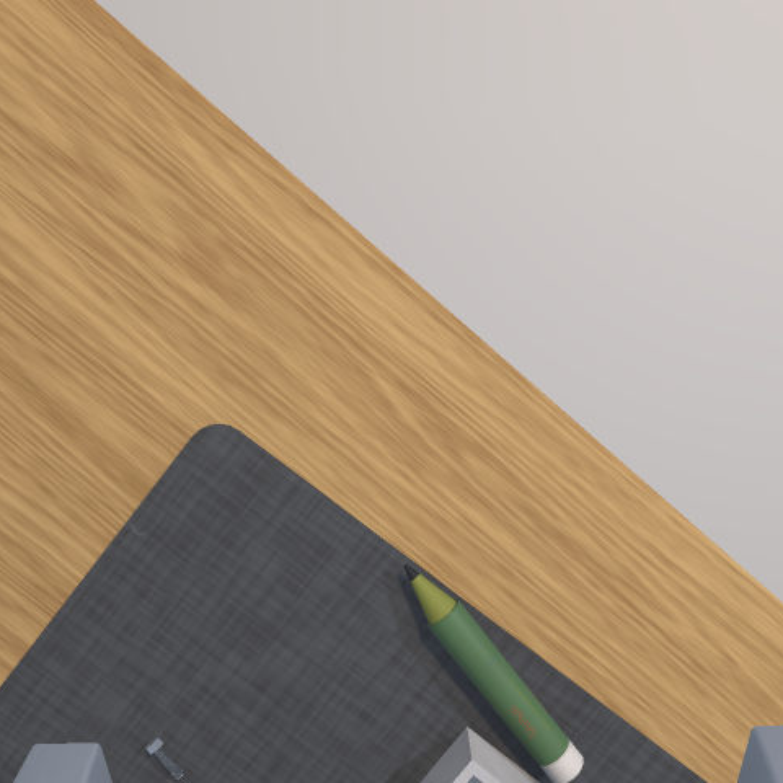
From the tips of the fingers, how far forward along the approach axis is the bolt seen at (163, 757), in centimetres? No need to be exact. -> 16 centimetres
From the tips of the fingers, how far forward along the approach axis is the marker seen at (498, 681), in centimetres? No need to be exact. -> 16 centimetres
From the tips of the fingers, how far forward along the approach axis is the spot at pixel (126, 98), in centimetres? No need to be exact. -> 28 centimetres
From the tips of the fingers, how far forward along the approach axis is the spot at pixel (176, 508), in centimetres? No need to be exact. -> 21 centimetres
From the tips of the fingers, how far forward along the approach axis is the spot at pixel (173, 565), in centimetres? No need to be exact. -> 20 centimetres
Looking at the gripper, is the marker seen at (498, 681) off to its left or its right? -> right
